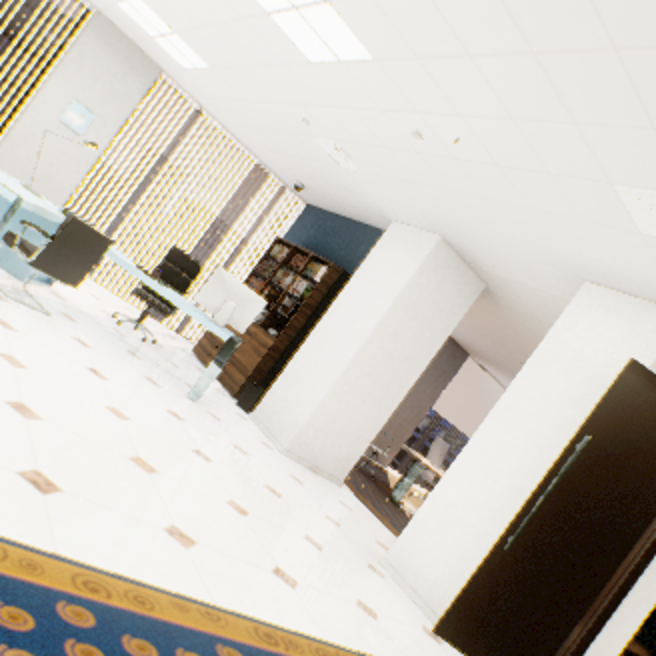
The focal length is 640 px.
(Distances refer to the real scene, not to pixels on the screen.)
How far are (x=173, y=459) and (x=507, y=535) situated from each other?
241 centimetres

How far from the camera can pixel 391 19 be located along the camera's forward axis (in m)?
3.93

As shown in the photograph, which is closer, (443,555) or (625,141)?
(625,141)

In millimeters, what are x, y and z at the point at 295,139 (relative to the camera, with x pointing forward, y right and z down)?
(7704, -361, -2187)

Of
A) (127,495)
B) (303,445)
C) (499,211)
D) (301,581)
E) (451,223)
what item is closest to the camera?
(127,495)

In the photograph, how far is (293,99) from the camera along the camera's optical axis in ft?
21.2

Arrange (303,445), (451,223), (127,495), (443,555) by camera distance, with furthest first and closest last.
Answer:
(303,445), (451,223), (443,555), (127,495)

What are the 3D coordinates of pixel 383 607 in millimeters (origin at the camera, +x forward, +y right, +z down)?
(4264, 389, 1928)

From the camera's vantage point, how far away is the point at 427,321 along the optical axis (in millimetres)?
7459

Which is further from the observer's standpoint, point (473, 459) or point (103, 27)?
point (103, 27)

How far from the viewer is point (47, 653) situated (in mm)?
1789

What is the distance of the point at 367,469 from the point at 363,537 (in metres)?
5.10

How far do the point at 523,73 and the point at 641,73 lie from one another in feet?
2.41

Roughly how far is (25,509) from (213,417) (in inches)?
156

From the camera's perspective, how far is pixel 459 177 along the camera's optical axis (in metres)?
5.35

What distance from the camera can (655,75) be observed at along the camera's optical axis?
283 cm

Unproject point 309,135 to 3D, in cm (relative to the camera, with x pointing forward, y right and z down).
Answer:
(718, -18, -208)

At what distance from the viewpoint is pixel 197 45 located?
23.0ft

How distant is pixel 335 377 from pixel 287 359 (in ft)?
4.85

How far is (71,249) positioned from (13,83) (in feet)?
200

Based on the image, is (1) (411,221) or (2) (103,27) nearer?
(1) (411,221)

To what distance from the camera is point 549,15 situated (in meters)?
2.97

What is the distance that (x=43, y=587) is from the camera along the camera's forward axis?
2.06 meters
